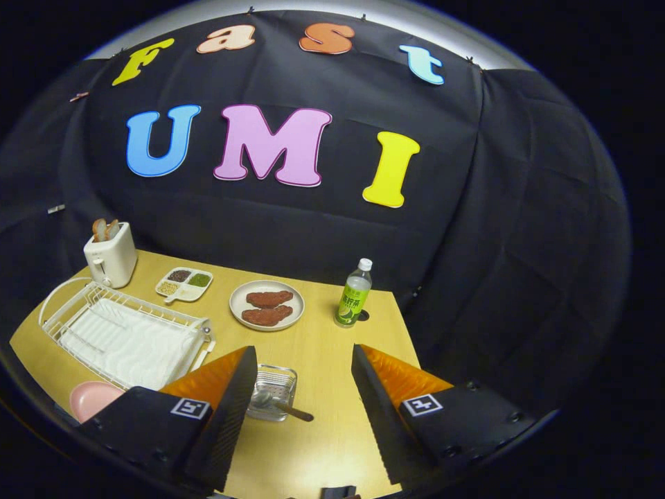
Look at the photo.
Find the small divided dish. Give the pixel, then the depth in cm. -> (184,285), 55.1 cm
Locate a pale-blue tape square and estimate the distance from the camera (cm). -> not visible
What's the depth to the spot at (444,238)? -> about 87.1 cm
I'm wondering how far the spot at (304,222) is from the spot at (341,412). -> about 63.8 cm
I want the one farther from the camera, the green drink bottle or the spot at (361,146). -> the spot at (361,146)
